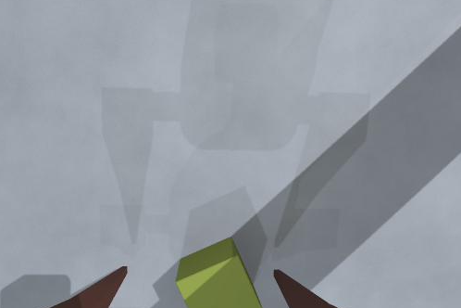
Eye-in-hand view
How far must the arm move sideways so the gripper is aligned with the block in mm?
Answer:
Laterally, the block lies away from the gripper tips by 9 millimeters right.
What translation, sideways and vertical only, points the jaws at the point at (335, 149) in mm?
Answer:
The end effector points straight at the point at (335, 149) after shifting 83 millimeters right and 71 millimeters up.
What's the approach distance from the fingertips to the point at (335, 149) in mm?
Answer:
The remaining forward travel before the fingers are even with the point at (335, 149) is 16 millimeters.
